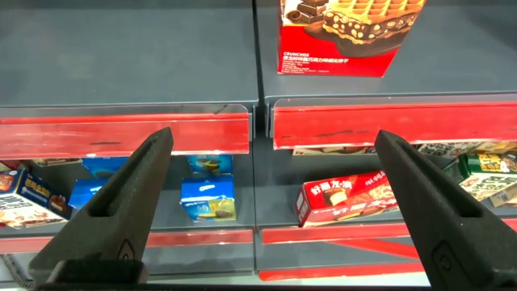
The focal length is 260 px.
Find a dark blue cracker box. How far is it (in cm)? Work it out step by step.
Position in the image: (207, 200)
Edge pixels: (180, 201), (233, 197)
Size in pixels = sqrt((233 - 180)**2 + (201 - 197)**2) = 53 px
Physical size ~ 9.6 cm
Distance = focal length * physical size / size in pixels = 260 * 9.6 / 53 = 47.1 cm
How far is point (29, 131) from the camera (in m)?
0.217
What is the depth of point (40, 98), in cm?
22.1
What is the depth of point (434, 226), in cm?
8.2
